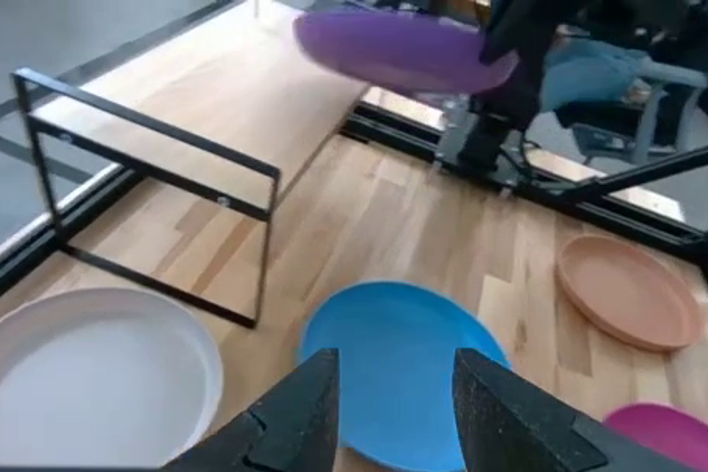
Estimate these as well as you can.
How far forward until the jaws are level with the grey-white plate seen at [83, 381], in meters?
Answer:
0.245 meters in the pointing direction.
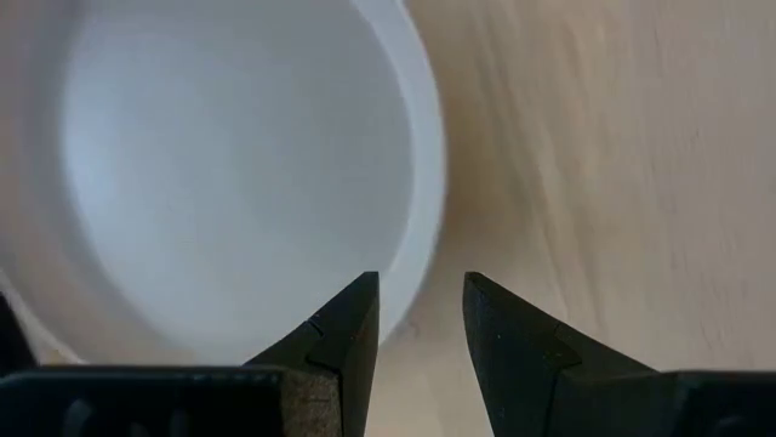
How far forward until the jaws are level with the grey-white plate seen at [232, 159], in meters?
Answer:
0.053 meters in the pointing direction.
